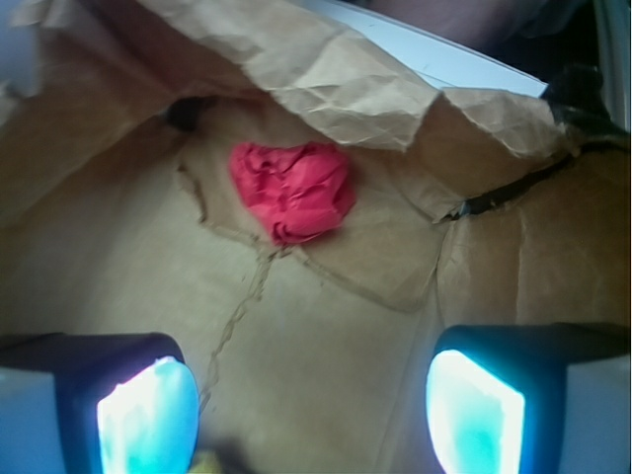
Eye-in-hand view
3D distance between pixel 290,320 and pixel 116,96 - 0.12 m.
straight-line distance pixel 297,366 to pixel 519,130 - 0.13 m.
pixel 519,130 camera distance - 0.07 m.
